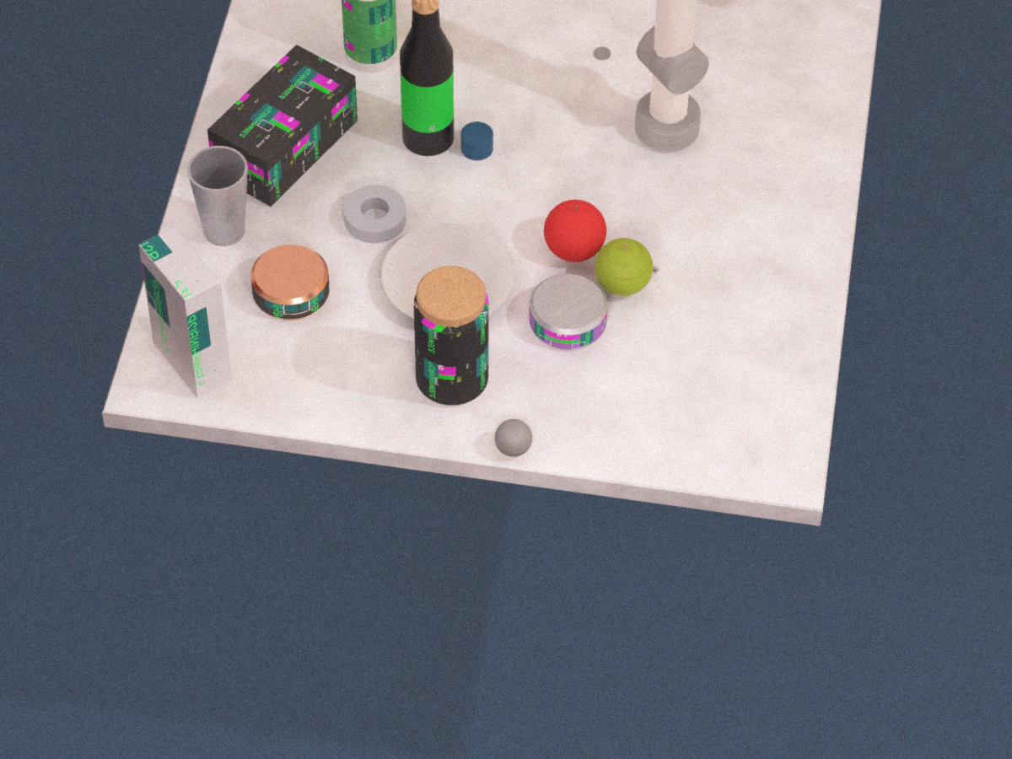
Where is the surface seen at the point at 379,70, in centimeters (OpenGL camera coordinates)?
(-14.8, 36.3, -326.8)

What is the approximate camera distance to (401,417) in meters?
2.965

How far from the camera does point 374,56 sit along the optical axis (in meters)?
3.247

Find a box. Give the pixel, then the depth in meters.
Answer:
[185,311], 2.859 meters

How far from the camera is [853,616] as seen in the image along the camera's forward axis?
3.587 metres

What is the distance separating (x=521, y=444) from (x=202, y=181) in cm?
48.5

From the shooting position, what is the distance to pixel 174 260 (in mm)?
2876

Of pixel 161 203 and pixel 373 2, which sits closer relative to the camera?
pixel 373 2

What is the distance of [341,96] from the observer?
124.27 inches

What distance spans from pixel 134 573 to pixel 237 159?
0.772 metres

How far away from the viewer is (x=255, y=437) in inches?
116.48

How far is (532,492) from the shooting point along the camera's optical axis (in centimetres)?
370.2

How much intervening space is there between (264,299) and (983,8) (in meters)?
1.652

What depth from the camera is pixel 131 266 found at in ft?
12.901

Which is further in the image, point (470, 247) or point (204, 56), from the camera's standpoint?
point (204, 56)

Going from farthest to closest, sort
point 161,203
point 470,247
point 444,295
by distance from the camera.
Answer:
1. point 161,203
2. point 470,247
3. point 444,295

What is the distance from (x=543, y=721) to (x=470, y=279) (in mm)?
810

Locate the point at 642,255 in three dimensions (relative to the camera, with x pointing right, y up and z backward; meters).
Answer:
(0.148, 0.135, -3.032)
